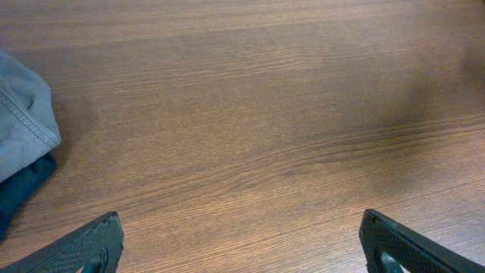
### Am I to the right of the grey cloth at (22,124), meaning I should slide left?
yes

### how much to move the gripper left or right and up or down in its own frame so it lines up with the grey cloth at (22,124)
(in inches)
left 8.9 in and down 1.0 in

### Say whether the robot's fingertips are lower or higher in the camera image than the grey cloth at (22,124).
lower

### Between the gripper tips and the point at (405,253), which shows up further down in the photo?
the point at (405,253)

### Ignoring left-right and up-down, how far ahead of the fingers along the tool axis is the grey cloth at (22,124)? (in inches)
~6.2 in

